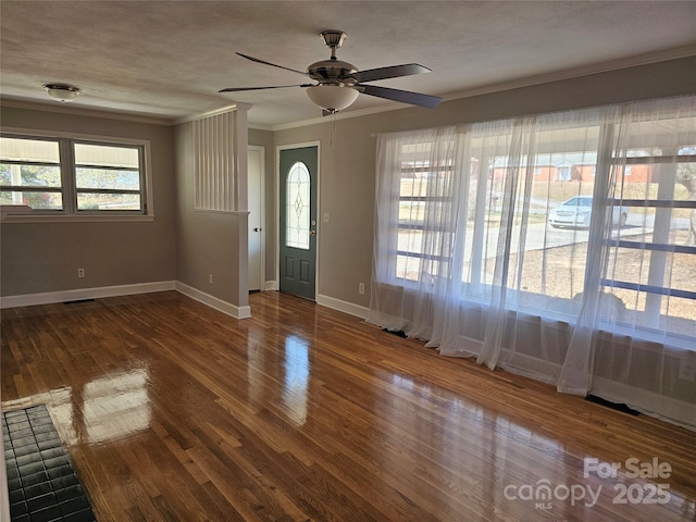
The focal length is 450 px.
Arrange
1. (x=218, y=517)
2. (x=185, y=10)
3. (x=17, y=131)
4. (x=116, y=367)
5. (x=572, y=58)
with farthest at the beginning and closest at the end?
(x=17, y=131) > (x=116, y=367) > (x=572, y=58) > (x=185, y=10) > (x=218, y=517)

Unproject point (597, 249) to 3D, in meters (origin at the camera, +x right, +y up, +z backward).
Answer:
(1.85, 0.08, -3.32)

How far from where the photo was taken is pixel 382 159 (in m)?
4.93

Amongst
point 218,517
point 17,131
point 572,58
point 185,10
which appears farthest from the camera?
point 17,131

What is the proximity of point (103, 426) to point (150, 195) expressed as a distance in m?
4.25

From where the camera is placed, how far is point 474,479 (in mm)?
2389

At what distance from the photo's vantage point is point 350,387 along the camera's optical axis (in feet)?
11.4

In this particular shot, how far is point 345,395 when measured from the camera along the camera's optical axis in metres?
3.34

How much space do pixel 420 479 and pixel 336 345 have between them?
217 cm

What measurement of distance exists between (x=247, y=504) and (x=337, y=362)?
6.24 feet

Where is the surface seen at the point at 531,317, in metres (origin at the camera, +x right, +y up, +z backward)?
(1.55, -0.47, -3.79)

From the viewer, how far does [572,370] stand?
137 inches

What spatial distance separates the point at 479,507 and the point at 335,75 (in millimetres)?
2374

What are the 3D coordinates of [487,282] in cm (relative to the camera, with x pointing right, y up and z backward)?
(127, -19, -407)

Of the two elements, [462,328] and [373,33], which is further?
[462,328]

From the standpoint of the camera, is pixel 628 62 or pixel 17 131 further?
pixel 17 131

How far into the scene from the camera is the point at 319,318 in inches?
214

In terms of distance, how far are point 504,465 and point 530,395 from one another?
105 centimetres

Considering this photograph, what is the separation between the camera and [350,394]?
3355mm

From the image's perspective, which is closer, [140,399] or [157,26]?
[157,26]

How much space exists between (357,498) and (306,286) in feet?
14.1

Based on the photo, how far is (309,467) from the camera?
2449mm

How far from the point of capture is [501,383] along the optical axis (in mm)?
3641
